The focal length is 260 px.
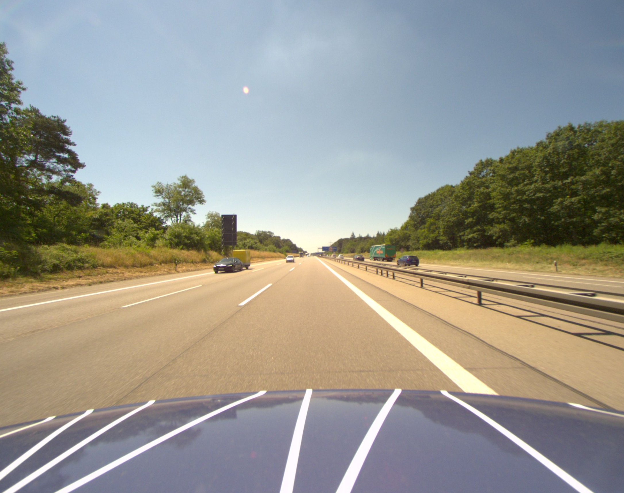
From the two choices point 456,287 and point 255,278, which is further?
point 255,278

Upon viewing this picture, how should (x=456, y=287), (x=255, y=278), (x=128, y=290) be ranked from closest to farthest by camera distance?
(x=456, y=287)
(x=128, y=290)
(x=255, y=278)

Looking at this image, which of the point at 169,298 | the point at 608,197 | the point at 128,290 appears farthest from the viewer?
the point at 608,197

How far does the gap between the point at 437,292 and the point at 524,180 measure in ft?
174

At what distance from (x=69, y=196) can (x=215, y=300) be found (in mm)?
25671

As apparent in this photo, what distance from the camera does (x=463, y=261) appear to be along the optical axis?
1727 inches

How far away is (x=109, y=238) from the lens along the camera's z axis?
94.6 ft

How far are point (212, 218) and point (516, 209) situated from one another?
202 ft

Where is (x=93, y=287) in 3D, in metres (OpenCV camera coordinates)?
(-12.96, 2.50, 15.33)

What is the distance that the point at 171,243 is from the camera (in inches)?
1458

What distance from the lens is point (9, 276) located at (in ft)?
43.3

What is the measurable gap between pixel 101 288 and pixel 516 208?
57427mm

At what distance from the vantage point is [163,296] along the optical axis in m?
11.2

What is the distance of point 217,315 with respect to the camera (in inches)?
290

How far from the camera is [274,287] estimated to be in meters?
13.4

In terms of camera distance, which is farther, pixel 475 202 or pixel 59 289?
pixel 475 202

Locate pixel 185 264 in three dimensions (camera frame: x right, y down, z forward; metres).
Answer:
(-15.19, 2.19, 31.13)

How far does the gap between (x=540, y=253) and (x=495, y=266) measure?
468 cm

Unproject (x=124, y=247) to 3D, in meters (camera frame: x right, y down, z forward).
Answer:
(-20.92, 0.19, 28.96)

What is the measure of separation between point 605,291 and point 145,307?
62.7 feet

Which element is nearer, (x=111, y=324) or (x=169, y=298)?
(x=111, y=324)

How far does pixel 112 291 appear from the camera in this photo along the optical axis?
537 inches

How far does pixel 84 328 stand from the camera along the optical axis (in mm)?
6218
